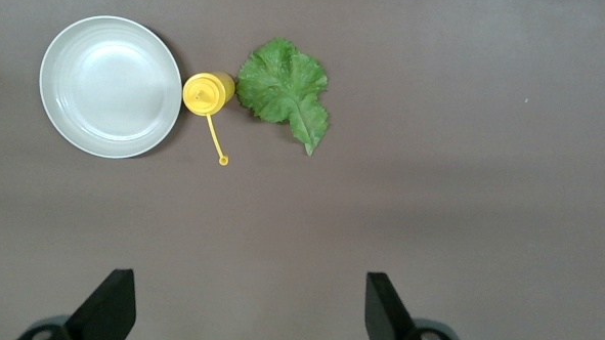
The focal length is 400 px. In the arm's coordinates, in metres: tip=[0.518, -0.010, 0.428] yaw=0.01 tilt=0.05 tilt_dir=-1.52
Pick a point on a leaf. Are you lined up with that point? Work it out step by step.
Leaf: at (281, 83)
Where the gripper would land: (269, 129)
Offset right in the picture ≈ 0.019 m
Offset up in the picture ≈ 0.069 m
Picture right, in the arm's axes = (cos(yaw), sin(yaw)) = (cos(0.01), sin(0.01)) = (1.000, 0.010)
Picture up, in the arm's axes = (-sin(yaw), cos(yaw)) = (-0.010, 1.000)
Move = offset right × picture right + offset up × picture up = 0.019 × (1.000, 0.010) + 0.069 × (-0.010, 1.000) = (0.018, 0.069) m
Target = tip + move = (0.518, -0.010) + (0.018, 0.069) = (0.536, 0.059) m
Distance to move = √(0.018² + 0.069²) = 0.071 m
Lined up (within 0.02 m)? 0.071 ≥ 0.02, so no
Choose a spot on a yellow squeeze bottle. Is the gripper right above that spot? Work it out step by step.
Yellow squeeze bottle: at (208, 91)
Where the gripper would land: (269, 129)
Offset right in the picture ≈ -0.061 m
Offset up in the picture ≈ 0.066 m
Picture right, in the arm's axes = (cos(yaw), sin(yaw)) = (cos(0.01), sin(0.01)) = (1.000, 0.010)
Picture up, in the arm's axes = (-sin(yaw), cos(yaw)) = (-0.010, 1.000)
Move = offset right × picture right + offset up × picture up = -0.061 × (1.000, 0.010) + 0.066 × (-0.010, 1.000) = (-0.062, 0.065) m
Target = tip + move = (0.518, -0.010) + (-0.062, 0.065) = (0.456, 0.055) m
Distance to move = √((-0.062)² + 0.065²) = 0.090 m
Lined up (within 0.02 m)? 0.090 ≥ 0.02, so no
